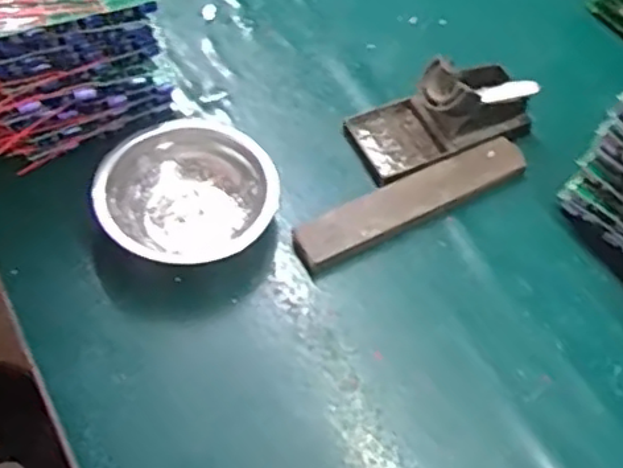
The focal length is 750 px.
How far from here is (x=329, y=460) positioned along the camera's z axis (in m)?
0.48

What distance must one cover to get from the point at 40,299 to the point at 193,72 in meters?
0.24

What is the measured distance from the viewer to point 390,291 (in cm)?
55.0

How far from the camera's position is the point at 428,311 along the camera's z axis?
21.29 inches

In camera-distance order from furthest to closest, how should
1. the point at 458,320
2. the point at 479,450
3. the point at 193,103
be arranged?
the point at 193,103 → the point at 458,320 → the point at 479,450

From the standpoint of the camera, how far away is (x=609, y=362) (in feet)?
1.73

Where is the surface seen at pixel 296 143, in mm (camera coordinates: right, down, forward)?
(-13, -75, 617)

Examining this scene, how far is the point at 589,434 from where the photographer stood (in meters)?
0.50

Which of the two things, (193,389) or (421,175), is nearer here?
(193,389)

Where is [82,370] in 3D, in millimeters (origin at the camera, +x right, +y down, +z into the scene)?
(-155, 92, 514)

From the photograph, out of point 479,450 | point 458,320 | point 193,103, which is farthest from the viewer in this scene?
point 193,103

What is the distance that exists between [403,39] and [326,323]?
0.30m

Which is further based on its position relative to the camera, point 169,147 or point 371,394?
point 169,147

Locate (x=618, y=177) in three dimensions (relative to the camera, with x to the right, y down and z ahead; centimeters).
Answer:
(22.8, -4.2, 54.7)

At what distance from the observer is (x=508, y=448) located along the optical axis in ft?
1.60

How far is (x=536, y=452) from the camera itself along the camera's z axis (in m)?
0.49

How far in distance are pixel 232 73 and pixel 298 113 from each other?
2.85 inches

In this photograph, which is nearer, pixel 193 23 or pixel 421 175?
pixel 421 175

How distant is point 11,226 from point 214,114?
18.6 centimetres

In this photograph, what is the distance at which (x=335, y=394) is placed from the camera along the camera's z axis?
50.6 cm

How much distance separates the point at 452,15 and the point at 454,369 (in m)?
0.37

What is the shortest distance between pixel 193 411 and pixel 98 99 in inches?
9.88

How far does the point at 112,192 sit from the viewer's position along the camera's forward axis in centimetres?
54.6
